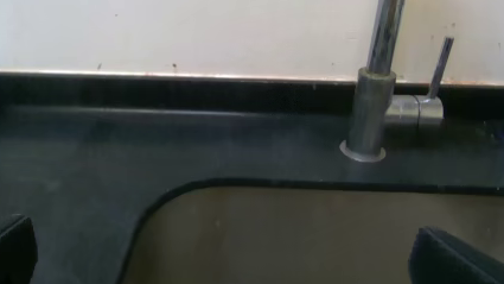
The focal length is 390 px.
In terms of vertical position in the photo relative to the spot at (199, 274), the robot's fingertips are further up.
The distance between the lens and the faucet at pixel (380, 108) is 388 mm.
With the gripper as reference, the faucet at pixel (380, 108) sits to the right.
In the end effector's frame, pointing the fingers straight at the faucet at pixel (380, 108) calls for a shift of 148 mm right and 110 mm down.
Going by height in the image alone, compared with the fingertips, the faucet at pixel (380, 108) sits higher.
